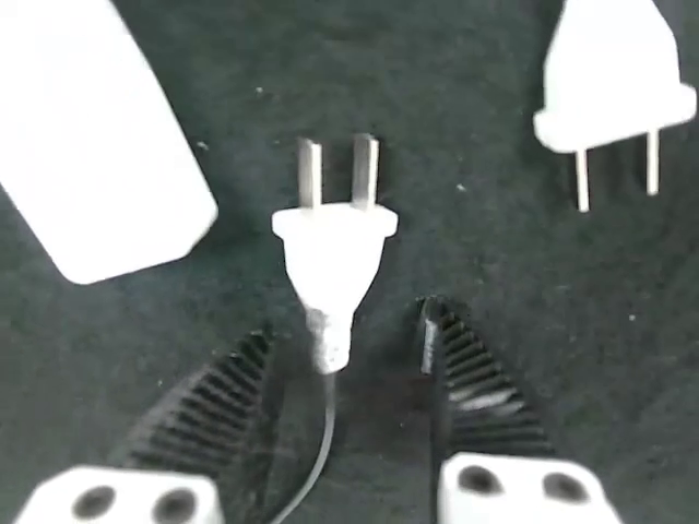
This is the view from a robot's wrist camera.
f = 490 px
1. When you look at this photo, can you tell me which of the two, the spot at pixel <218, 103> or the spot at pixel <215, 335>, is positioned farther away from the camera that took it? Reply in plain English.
I'd go with the spot at pixel <215, 335>.
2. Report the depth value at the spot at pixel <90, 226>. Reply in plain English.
The spot at pixel <90, 226> sits about 0.09 metres away.
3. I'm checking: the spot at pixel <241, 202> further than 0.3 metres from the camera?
no
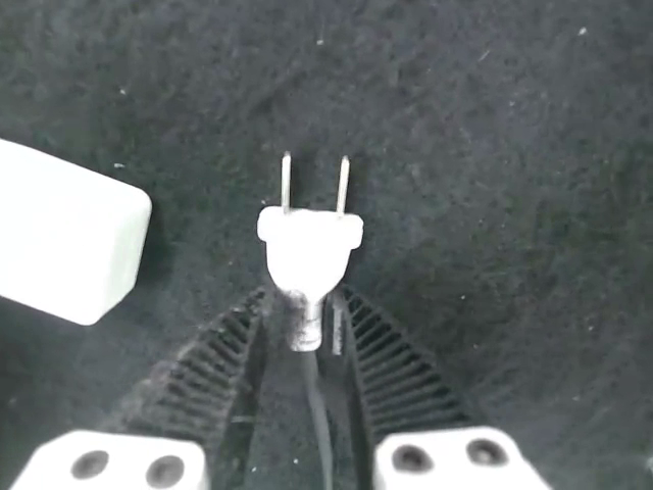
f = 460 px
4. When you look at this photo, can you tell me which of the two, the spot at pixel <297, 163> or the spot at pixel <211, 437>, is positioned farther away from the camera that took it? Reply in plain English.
I'd go with the spot at pixel <297, 163>.
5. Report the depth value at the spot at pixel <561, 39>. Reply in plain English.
The spot at pixel <561, 39> sits about 0.10 metres away.
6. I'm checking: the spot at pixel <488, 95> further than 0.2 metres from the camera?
no
